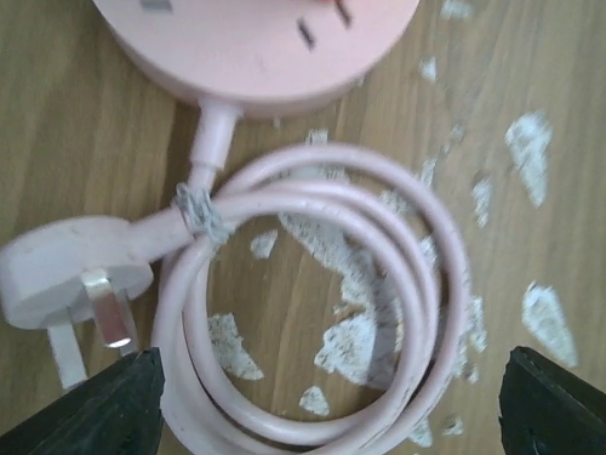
Of the spot at 284,13 and the spot at 449,81, the one in front from the camera's view is the spot at 284,13.
From the lens, the spot at 13,191 is about one hundred forty-eight millimetres away.
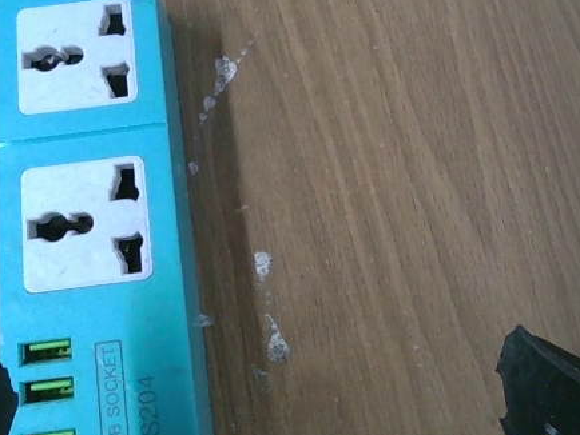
Of the spot at 422,251 and the spot at 34,219, the one in front from the camera's view is the spot at 34,219.
From the lens, the spot at 237,312 is about one hundred sixty-four millimetres away.
